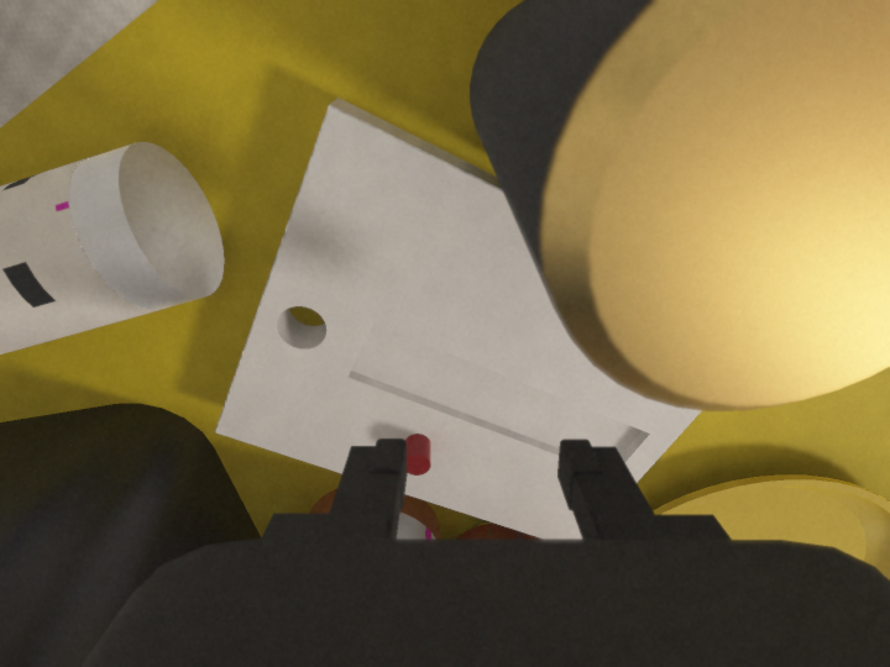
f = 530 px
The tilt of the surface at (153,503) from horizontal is 90°.
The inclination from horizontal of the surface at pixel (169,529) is 90°.
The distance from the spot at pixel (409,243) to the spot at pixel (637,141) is 131 mm.
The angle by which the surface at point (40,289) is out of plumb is 85°.
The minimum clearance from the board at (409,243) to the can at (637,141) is 5 mm.
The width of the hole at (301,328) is 18 mm.
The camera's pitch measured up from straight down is 30°.
